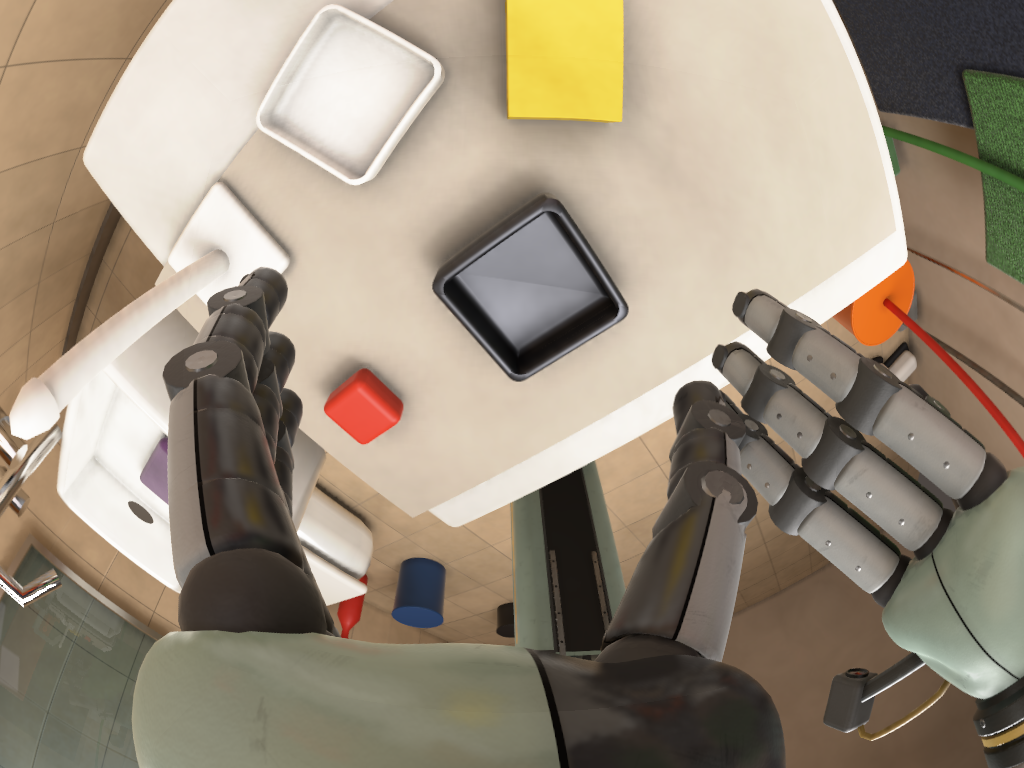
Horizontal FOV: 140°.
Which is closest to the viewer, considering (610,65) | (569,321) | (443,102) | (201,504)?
(201,504)

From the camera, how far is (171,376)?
0.196ft

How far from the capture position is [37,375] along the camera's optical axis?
3.282 ft

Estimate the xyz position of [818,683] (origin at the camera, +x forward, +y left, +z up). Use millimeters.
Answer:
(1891, -2221, -2170)

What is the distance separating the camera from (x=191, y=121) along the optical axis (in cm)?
21.8

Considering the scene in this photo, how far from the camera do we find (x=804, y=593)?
2.469m

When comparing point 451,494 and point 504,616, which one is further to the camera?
point 504,616

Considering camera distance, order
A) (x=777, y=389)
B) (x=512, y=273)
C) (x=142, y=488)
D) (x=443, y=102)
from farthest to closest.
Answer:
(x=142, y=488) > (x=512, y=273) > (x=443, y=102) > (x=777, y=389)

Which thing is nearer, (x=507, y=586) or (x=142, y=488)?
(x=142, y=488)

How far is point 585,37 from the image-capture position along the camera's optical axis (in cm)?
18.5

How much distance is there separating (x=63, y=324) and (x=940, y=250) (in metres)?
3.475

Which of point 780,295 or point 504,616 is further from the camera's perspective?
point 504,616

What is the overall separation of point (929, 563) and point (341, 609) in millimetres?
2384

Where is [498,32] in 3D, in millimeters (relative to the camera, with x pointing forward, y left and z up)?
(207, 9, 231)

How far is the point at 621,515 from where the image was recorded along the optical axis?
1.857 m

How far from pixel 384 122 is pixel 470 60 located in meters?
0.072

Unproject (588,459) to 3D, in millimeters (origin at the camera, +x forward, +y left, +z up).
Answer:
(425, -79, -78)

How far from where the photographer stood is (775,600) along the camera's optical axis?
2.601 m

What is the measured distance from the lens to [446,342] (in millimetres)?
338

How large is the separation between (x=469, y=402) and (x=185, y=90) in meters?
0.377

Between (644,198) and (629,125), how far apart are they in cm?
5.6

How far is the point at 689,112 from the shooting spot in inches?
9.32

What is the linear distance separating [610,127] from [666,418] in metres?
0.275
